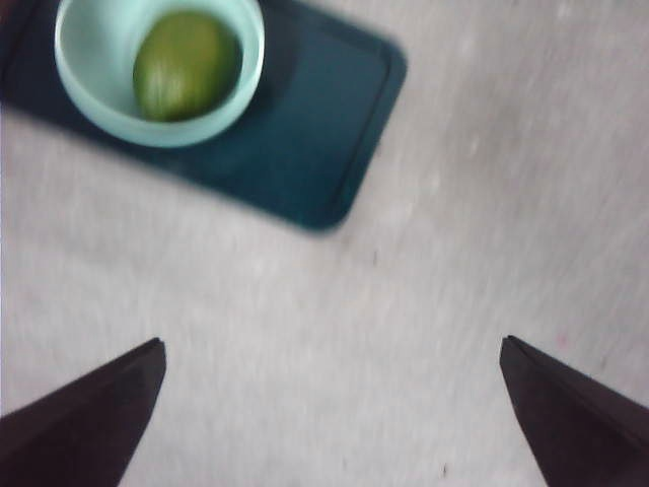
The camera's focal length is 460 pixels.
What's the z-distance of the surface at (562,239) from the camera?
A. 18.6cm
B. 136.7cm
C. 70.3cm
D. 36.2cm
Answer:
D
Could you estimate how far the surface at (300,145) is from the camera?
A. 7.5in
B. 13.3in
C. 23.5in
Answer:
B
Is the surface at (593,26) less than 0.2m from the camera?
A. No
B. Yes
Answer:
A
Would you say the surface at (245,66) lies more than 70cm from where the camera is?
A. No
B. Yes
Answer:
A
